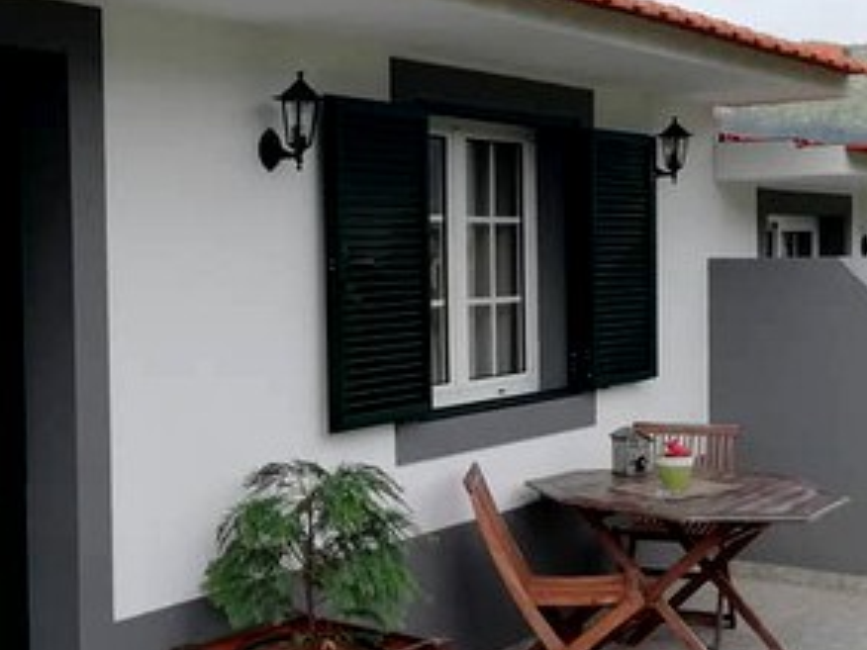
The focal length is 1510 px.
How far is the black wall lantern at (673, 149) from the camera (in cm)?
829.3
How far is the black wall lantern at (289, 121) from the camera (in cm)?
577.0
